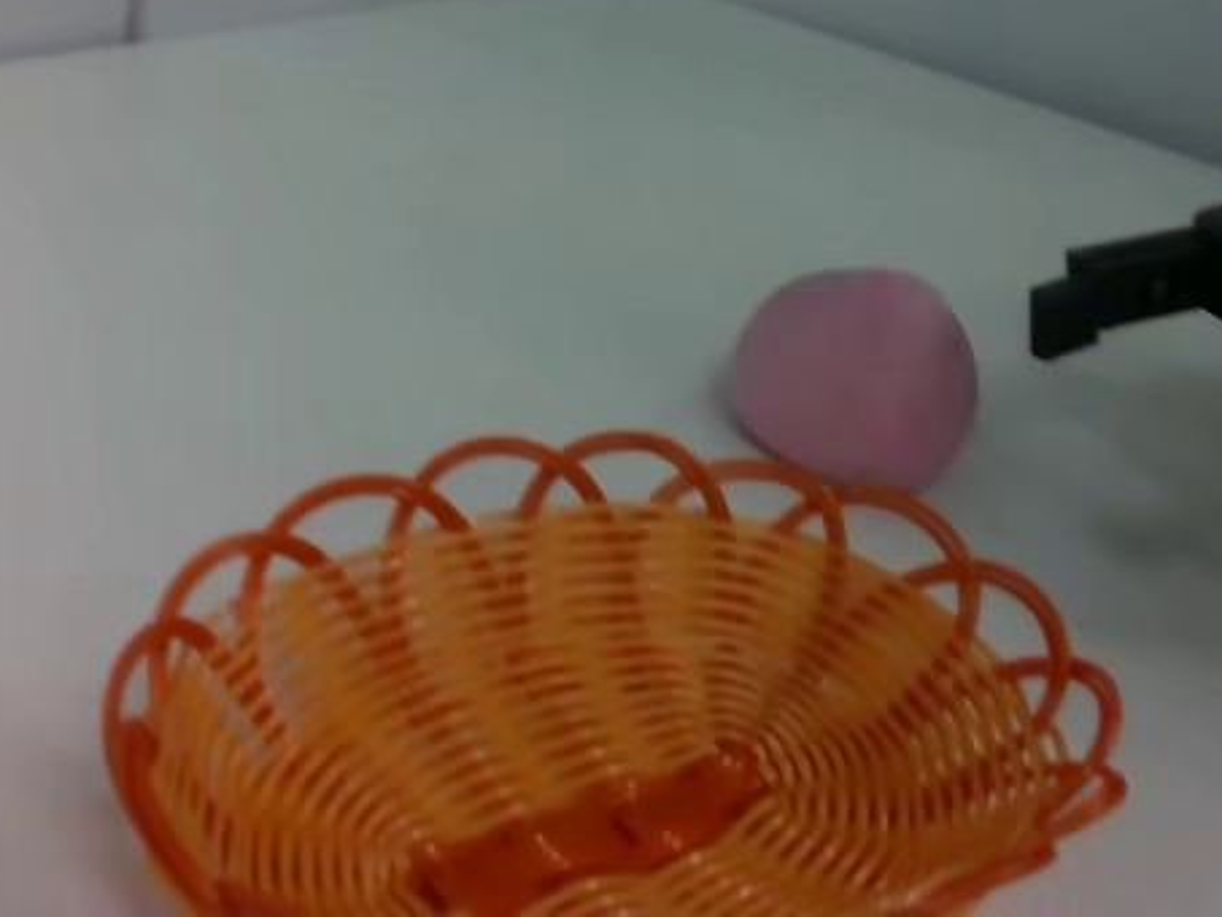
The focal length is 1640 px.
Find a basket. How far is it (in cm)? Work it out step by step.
Pixel: (667, 702)
Edges: (111, 674), (1107, 674)
Span in the image = 1107 − 111 = 996 px
Physical span ≈ 16.7 cm
Depth = focal length × physical span ÷ span in the image = 1640 × 16.7 ÷ 996 = 27.5 cm
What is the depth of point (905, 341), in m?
0.398
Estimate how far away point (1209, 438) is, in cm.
48.7
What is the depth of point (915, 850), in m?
0.269
